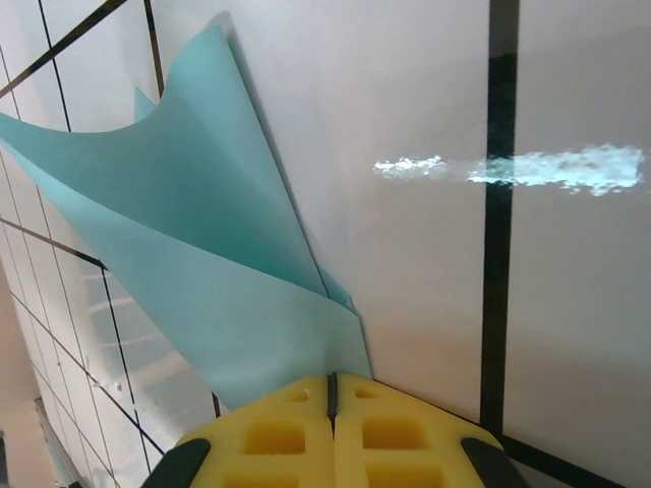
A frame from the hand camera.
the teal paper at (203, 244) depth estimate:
3.7 in
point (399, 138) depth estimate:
2.7 in
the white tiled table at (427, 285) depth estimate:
2.8 in
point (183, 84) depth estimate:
3.8 in
